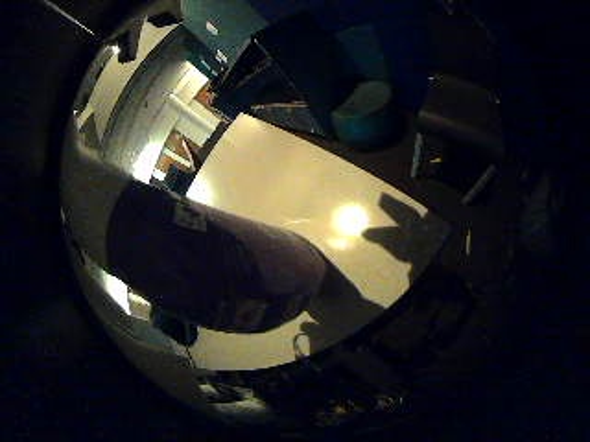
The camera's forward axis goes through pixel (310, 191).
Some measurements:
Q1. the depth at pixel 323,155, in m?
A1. 0.176 metres or so.

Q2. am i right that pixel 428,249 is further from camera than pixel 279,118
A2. no

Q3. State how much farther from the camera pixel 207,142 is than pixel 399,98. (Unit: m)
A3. Pixel 207,142 is farther by 3.267 metres.

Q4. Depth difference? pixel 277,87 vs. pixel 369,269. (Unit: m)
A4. It's 0.962 metres deeper.

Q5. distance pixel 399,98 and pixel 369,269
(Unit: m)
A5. Best guess: 1.271 metres.

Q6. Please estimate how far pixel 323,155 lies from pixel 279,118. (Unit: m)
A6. About 1.531 metres.

